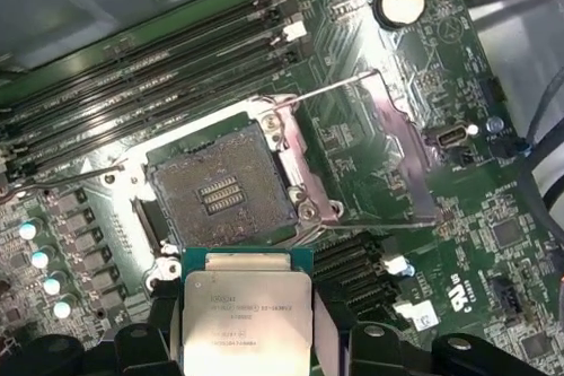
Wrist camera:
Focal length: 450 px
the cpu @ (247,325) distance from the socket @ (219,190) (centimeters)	8.0
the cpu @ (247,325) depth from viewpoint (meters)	0.144
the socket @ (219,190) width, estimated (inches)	2.2
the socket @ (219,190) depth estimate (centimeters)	21.6
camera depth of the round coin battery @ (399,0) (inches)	8.2
